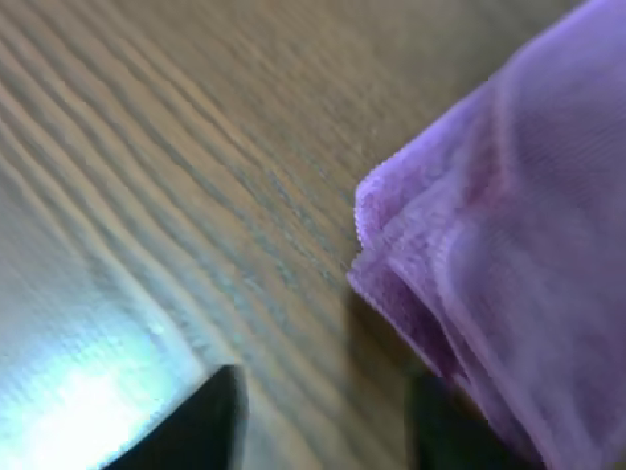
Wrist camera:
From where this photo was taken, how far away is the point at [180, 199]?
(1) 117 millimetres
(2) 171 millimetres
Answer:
(2) 171 millimetres
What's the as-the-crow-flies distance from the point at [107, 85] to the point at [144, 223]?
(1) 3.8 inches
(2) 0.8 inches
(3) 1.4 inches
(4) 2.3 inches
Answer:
(4) 2.3 inches
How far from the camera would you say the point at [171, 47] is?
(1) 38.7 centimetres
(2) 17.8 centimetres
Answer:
(2) 17.8 centimetres
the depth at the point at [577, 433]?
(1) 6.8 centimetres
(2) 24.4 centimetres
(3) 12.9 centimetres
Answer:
(3) 12.9 centimetres
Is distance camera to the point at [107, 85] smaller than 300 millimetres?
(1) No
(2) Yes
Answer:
(2) Yes
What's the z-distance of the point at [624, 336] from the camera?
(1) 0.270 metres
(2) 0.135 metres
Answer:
(2) 0.135 metres
